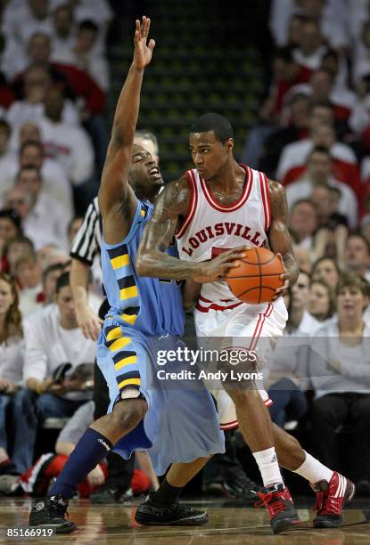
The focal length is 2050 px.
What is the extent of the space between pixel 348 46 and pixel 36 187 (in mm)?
5975

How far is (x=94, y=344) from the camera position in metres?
13.8

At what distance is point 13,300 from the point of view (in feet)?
45.6

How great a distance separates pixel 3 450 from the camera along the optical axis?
42.6 ft

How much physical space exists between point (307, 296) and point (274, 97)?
8204mm

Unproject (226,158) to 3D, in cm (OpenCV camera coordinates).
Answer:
(20, -54, 964)

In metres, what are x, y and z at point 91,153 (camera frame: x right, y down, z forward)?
(-0.96, -1.22, 21.12)

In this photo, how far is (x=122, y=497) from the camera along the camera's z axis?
12.2 m

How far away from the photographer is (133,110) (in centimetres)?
941

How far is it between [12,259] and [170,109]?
6.69 meters

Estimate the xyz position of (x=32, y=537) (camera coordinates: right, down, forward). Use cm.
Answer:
(-65, 114, 882)

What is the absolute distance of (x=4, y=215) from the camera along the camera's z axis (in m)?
18.0

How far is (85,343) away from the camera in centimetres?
1392

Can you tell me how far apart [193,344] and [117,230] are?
0.70 meters

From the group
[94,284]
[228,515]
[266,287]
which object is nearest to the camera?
[266,287]

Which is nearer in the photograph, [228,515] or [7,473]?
[228,515]

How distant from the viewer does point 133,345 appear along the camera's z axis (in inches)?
377

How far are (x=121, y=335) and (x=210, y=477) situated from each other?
3606mm

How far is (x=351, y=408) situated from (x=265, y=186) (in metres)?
3.64

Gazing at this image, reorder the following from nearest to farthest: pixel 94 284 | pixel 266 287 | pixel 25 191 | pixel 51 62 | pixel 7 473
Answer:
pixel 266 287 → pixel 7 473 → pixel 94 284 → pixel 25 191 → pixel 51 62

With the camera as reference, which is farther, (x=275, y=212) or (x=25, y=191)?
(x=25, y=191)

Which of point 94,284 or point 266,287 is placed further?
point 94,284

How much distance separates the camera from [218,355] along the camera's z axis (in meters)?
9.51
